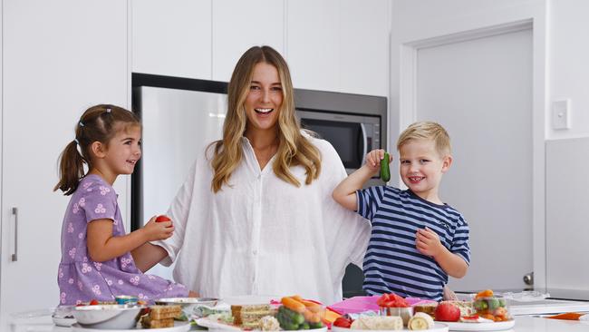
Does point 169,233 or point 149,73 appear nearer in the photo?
point 169,233

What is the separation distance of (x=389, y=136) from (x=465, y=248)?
230cm

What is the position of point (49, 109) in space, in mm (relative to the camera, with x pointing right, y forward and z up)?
(-948, 3248, 219)

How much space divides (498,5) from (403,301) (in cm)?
271

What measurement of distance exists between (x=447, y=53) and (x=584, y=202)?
3.68 ft

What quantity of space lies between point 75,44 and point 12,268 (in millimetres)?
905

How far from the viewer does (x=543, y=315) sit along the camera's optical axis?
201 cm

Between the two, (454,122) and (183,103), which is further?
(454,122)

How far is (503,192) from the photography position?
4.01 meters

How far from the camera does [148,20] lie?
354 cm

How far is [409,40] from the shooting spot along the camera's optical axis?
4328 millimetres

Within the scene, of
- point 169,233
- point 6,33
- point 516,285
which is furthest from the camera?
point 516,285

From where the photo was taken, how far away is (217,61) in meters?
3.77

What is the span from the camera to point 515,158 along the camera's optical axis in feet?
13.0

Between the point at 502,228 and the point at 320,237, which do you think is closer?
the point at 320,237

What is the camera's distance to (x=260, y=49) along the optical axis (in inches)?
90.9

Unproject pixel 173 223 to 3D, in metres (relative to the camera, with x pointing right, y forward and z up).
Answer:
(-0.34, 2.39, -0.16)

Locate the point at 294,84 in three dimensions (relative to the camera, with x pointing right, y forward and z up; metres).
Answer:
(0.00, 4.04, 0.39)

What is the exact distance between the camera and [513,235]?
13.0 feet

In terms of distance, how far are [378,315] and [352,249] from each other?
87 cm

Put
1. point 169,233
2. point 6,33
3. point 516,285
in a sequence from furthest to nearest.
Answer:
point 516,285 > point 6,33 > point 169,233

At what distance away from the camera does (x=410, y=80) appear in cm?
444

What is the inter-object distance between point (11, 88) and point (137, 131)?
1009 mm
